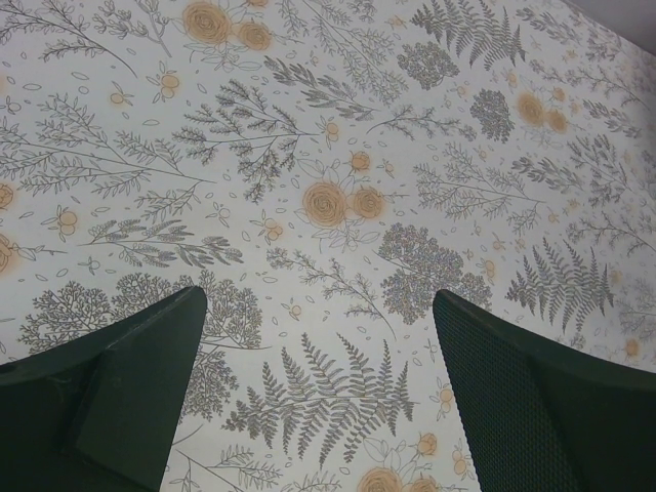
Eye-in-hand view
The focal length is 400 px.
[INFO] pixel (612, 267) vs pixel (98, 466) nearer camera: Pixel (98, 466).
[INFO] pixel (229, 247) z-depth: 0.309 m.
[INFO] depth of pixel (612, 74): 0.522 m.
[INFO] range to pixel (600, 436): 0.060 m.
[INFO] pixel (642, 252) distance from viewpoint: 0.480 m.
